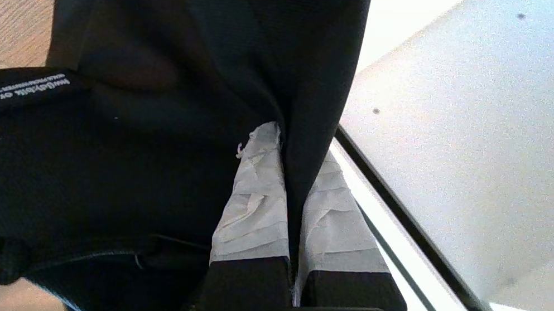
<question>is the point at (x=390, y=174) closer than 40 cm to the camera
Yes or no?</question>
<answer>No</answer>
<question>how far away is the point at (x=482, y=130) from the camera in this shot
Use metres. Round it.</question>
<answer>0.66</answer>
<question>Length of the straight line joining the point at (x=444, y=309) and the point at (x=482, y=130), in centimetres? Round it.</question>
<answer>31</answer>
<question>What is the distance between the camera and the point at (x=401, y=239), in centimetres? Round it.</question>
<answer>61</answer>
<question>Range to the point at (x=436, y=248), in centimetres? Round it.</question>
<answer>60</answer>
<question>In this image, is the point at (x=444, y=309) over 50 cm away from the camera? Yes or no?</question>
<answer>Yes</answer>
